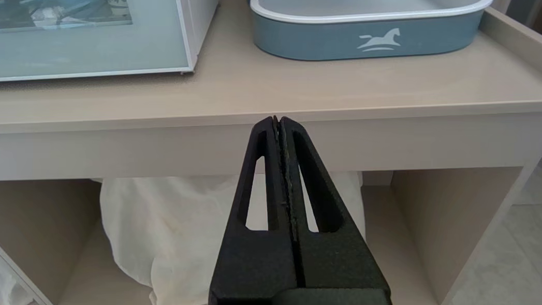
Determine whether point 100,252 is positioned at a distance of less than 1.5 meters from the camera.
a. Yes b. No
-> a. Yes
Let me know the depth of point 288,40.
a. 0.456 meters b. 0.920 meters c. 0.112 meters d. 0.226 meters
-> a. 0.456 meters
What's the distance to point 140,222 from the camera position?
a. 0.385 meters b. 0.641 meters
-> b. 0.641 meters
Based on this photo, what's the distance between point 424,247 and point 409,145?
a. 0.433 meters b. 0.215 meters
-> a. 0.433 meters
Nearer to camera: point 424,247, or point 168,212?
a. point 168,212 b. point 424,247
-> a. point 168,212
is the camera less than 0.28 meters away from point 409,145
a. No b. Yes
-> a. No
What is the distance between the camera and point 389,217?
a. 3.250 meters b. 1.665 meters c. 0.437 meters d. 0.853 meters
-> d. 0.853 meters
